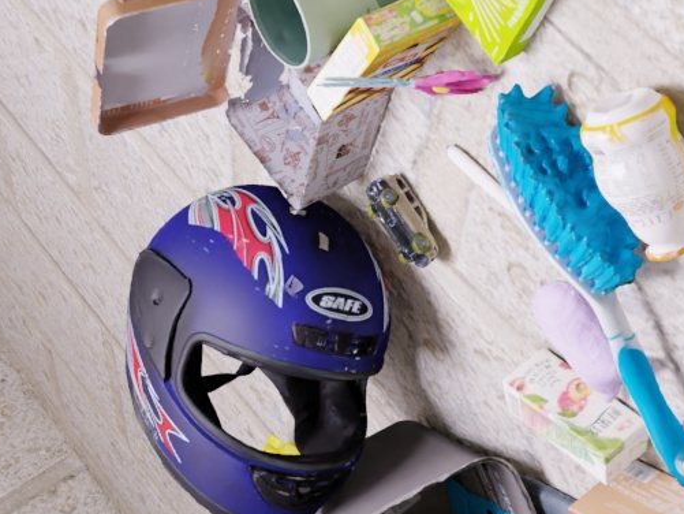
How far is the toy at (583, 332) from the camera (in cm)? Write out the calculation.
Opposite edges: (538, 286), (619, 394)
Actual size across the line of sight ≈ 10.6 cm
Size in pixels = √((619 - 538)² + (394 - 286)²) = 135 px
Focal length ≈ 1250 px
Depth = focal length · actual size / size in pixels = 1250 · 10.6 / 135 = 98.1 cm
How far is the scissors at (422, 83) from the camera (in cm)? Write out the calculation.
Opposite edges: (315, 82), (492, 82)
Actual size across the line of sight ≈ 13.2 cm
Size in pixels = 492 - 315 = 177 px
Depth = focal length · actual size / size in pixels = 1250 · 13.2 / 177 = 93.2 cm
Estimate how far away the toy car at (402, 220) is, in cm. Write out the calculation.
Opposite edges: (377, 178), (429, 264)
Actual size across the line of sight ≈ 9.0 cm
Size in pixels = √((429 - 377)² + (264 - 178)²) = 100 px
Depth = focal length · actual size / size in pixels = 1250 · 9.0 / 100 = 112.5 cm
